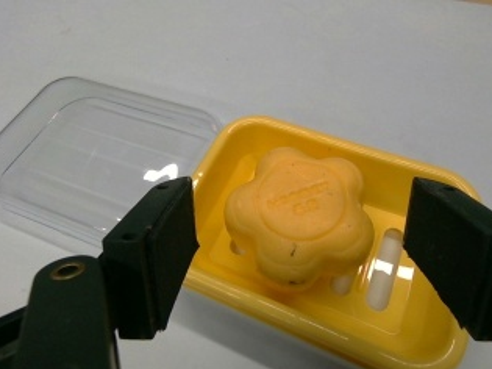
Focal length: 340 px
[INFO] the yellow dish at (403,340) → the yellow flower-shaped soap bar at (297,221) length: 0.069 m
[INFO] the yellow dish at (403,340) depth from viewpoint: 0.142 m
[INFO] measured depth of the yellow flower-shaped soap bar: 0.135 m
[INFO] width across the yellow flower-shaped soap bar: 0.058 m
